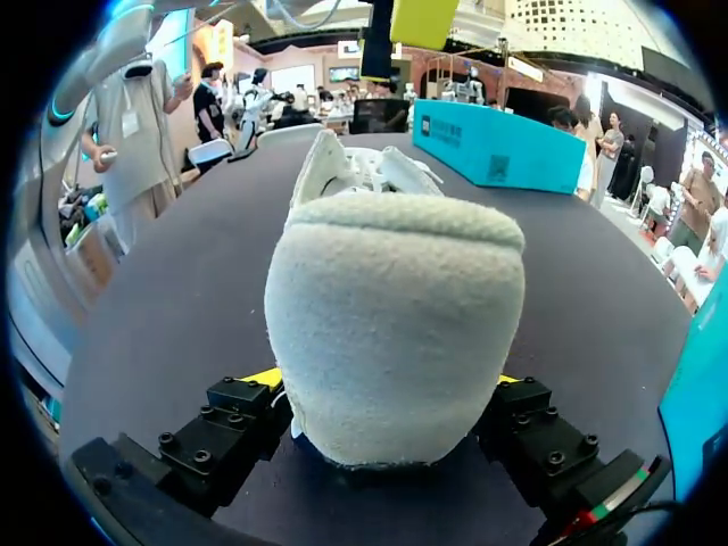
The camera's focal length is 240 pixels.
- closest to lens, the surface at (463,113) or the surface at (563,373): The surface at (563,373).
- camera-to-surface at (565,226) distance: 11.0 inches.
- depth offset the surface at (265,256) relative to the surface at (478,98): -107.9 inches.
